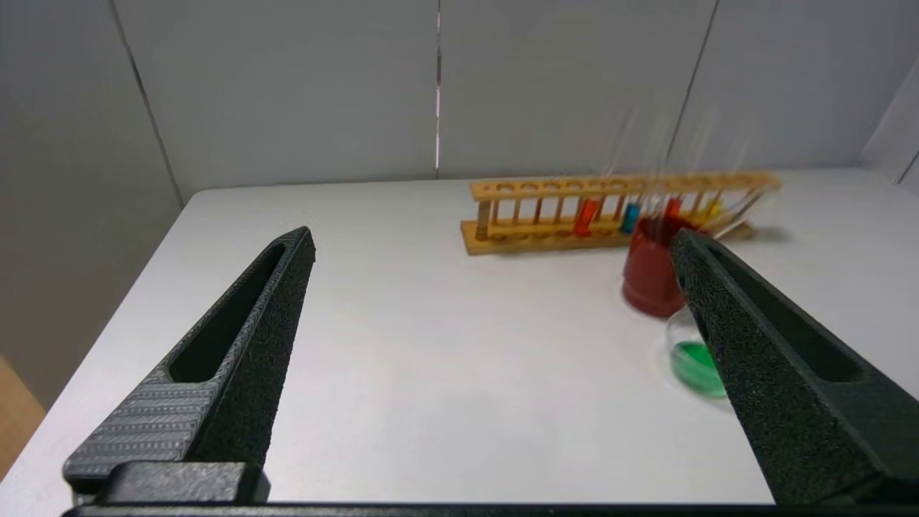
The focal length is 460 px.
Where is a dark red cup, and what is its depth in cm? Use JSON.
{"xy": [652, 293], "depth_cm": 49.2}
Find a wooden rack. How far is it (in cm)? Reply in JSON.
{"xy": [537, 230], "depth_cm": 61.5}
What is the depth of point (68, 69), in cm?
60.2
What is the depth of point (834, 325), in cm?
49.9
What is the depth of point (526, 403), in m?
0.41
